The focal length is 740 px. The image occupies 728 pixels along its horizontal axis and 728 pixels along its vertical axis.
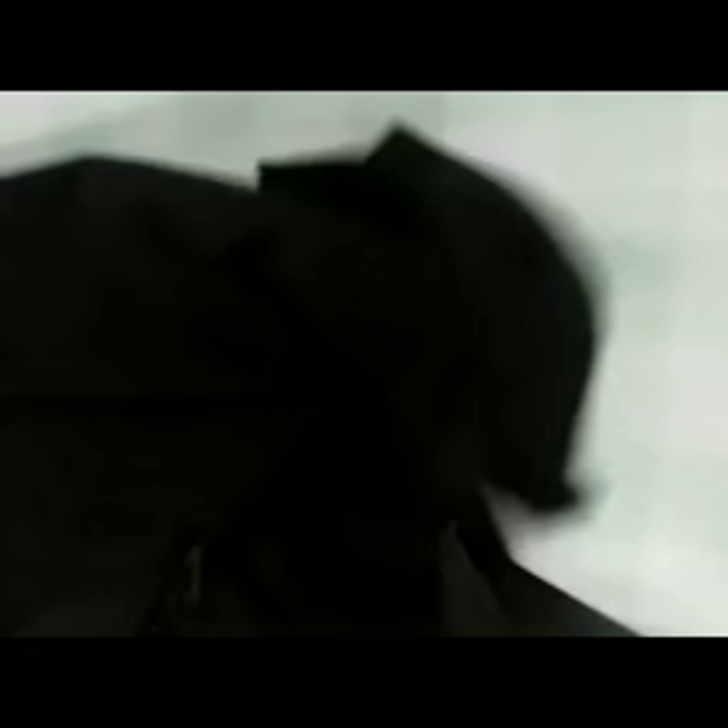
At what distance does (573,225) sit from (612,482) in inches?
3.74

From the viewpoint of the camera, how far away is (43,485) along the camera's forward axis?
0.333 metres

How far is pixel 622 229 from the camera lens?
24.5 centimetres

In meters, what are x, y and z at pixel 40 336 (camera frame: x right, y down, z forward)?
(-0.123, -0.031, 0.333)

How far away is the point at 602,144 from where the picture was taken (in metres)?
0.240

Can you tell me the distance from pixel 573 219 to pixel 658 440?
0.272ft

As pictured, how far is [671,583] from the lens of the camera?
279mm

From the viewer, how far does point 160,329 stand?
1.042 feet

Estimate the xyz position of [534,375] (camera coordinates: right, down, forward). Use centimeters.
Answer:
(7.9, -1.1, 27.0)

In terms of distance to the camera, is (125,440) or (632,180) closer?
(632,180)

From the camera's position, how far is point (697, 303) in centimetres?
24.1

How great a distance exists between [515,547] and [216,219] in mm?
182

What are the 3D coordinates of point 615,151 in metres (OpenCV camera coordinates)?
(0.096, -0.081, 0.239)

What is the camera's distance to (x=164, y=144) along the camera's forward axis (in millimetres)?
324

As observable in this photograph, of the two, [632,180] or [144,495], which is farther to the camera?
[144,495]

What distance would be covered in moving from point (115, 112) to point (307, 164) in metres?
0.101

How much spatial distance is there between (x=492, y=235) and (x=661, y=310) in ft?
0.202

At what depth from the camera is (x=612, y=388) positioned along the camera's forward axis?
0.263 metres

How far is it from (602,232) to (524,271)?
0.028 m

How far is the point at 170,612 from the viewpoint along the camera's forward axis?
164 millimetres
